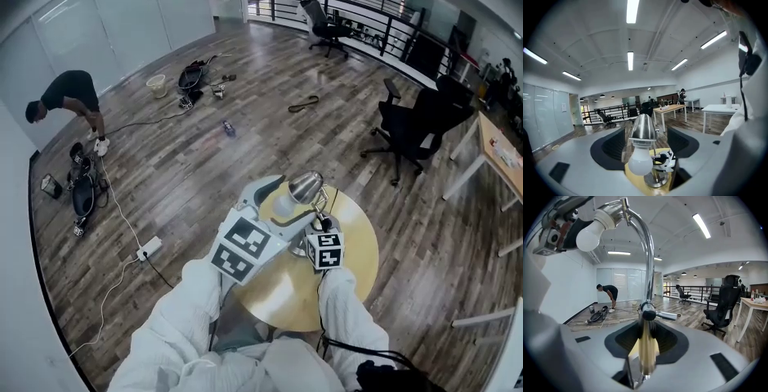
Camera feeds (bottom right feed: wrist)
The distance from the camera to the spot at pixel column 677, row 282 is 578 cm.
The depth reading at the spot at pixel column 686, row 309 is 210 cm.
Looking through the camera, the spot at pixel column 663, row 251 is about 377 cm away.
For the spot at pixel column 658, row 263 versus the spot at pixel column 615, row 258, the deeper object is the spot at pixel column 658, row 263.
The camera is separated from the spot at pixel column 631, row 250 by 350 cm.
